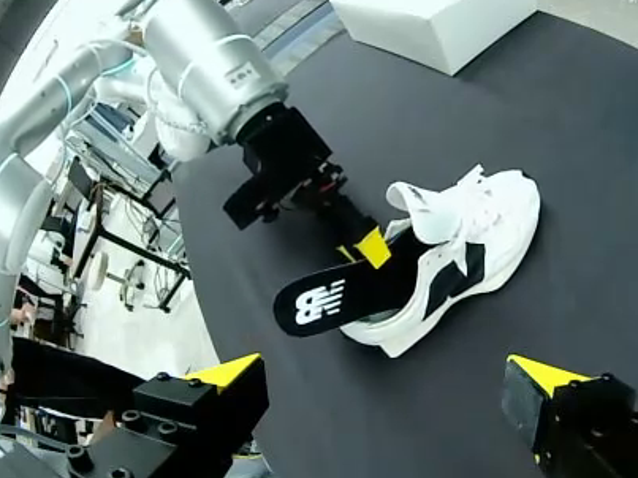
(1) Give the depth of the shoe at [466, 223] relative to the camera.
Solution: I'd estimate 323 millimetres.
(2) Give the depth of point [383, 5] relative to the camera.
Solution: I'd estimate 522 millimetres.
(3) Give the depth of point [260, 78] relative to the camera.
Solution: I'd estimate 290 millimetres.
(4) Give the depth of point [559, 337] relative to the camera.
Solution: I'd estimate 289 millimetres.
